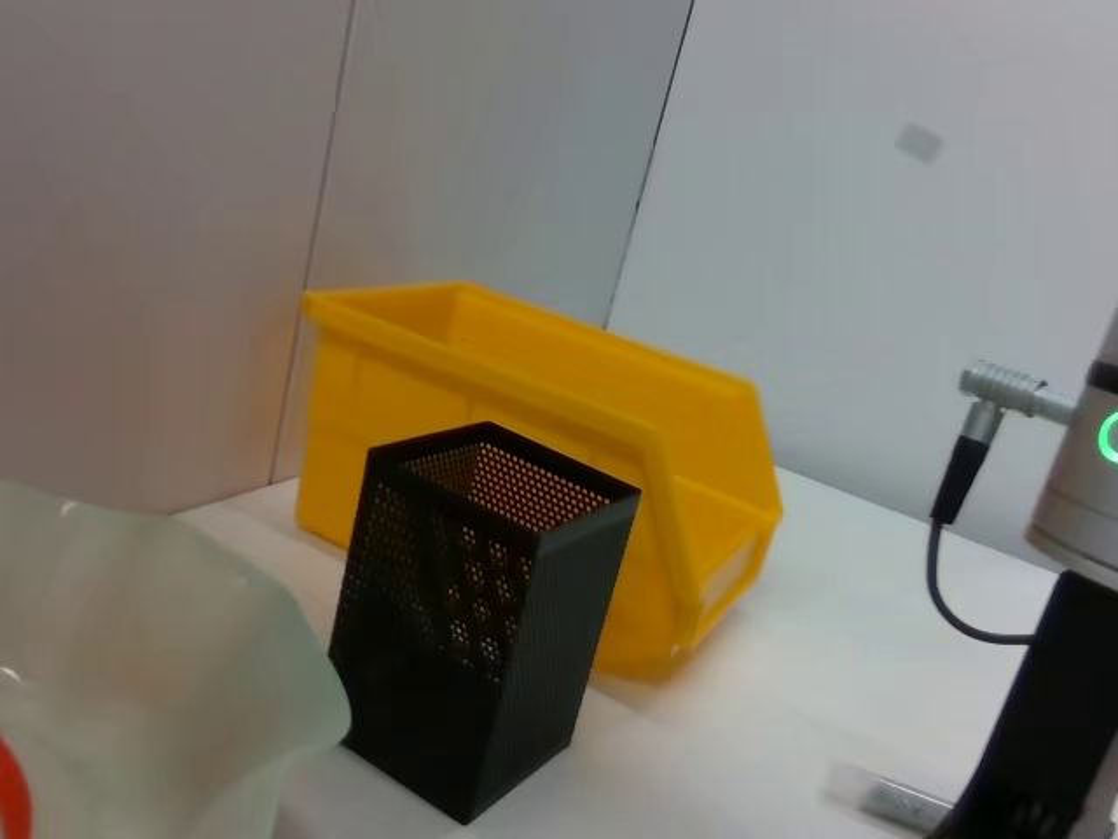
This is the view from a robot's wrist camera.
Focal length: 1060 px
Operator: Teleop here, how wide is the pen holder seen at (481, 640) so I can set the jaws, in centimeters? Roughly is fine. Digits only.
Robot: 10
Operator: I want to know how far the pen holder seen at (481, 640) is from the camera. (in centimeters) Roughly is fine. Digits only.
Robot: 34
